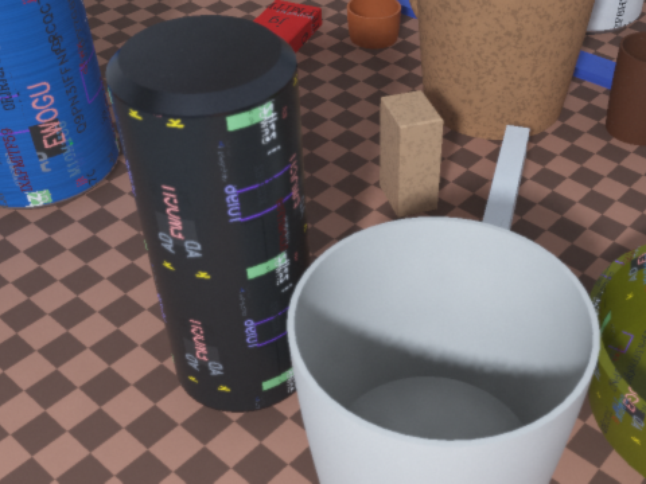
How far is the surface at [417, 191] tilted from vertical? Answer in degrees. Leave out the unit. 0
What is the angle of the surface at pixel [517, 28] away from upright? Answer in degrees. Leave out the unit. 5
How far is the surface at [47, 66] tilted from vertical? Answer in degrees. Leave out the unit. 0
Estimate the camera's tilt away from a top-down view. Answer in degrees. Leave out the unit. 49
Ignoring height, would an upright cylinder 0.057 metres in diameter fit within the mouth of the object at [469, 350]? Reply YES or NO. YES
